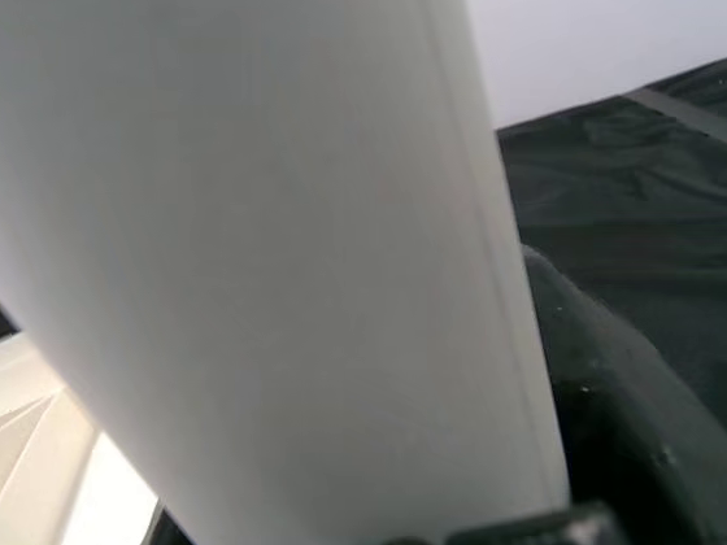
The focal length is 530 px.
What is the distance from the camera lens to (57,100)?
0.159 feet

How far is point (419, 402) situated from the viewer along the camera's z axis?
0.200 ft

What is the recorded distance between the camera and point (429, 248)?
2.22 inches

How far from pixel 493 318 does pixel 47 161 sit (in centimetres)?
5.0

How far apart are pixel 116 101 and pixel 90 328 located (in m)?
0.025

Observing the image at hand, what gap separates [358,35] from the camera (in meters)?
0.050

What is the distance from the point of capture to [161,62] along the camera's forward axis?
0.048 m

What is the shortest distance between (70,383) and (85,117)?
0.033 metres

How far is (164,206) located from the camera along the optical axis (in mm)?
52

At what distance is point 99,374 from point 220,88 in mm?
36

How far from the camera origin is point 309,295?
5.5 centimetres

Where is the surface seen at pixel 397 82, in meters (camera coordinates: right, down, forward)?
(0.003, -0.019, 0.052)

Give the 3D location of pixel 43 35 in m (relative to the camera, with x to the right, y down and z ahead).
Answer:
(-0.029, -0.022, 0.046)

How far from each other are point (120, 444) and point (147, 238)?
0.030 meters

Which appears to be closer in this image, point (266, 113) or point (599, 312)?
point (266, 113)

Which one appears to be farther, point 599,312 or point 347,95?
point 599,312

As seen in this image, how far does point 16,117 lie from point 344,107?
3.2cm

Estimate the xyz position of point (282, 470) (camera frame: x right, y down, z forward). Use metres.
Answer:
(-0.010, 0.024, 0.063)

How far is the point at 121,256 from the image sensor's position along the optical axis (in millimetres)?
53

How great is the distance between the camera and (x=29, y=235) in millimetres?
53
